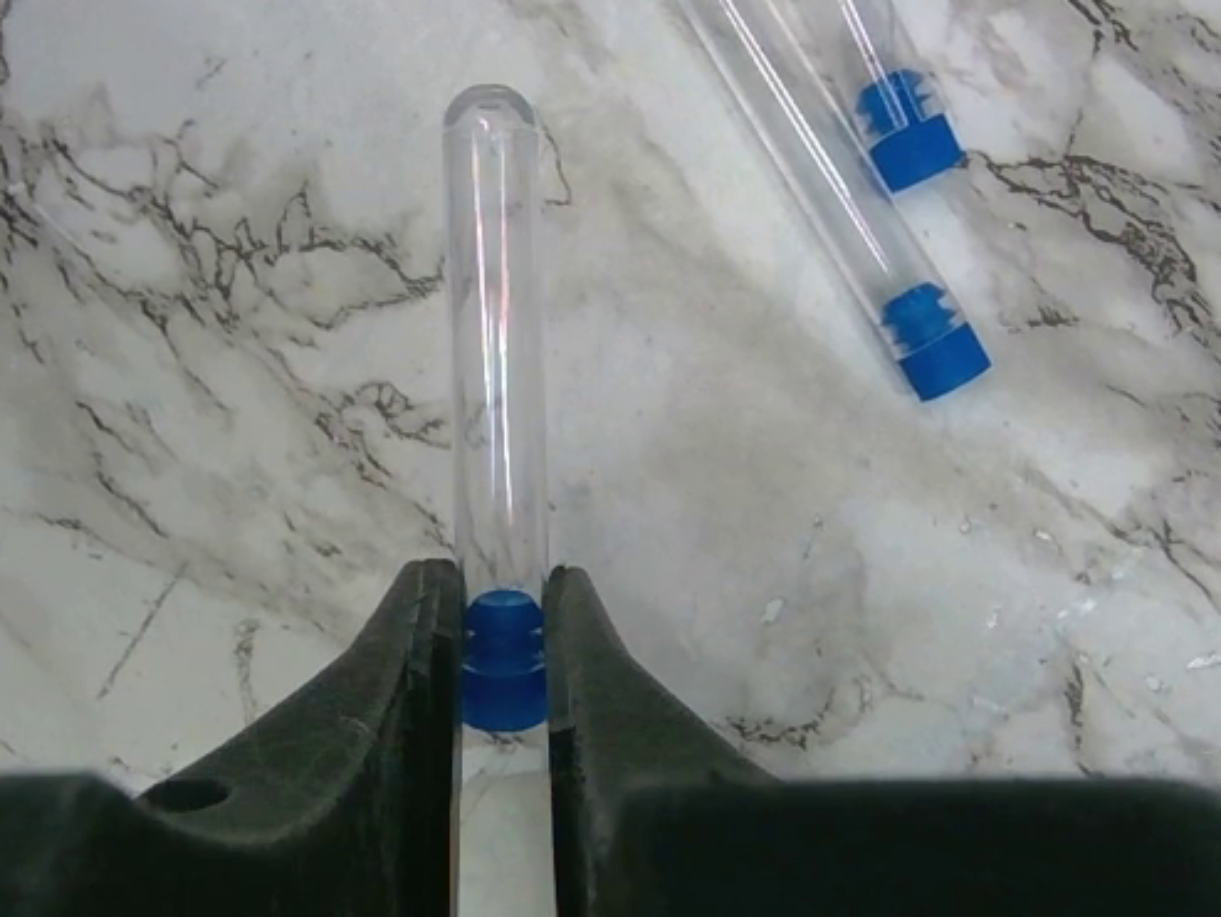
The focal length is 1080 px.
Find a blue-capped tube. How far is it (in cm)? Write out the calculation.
Pixel: (490, 127)
Opposite edges: (453, 408), (542, 407)
Size in the image = sqrt((542 - 453)^2 + (408 - 407)^2) = 89 px
True size ≈ 1.6 cm
Depth = focal length * true size / size in the image = 1080 * 1.6 / 89 = 19.4 cm
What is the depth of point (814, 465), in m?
0.184
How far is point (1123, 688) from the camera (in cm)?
18.0
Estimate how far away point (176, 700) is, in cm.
20.0
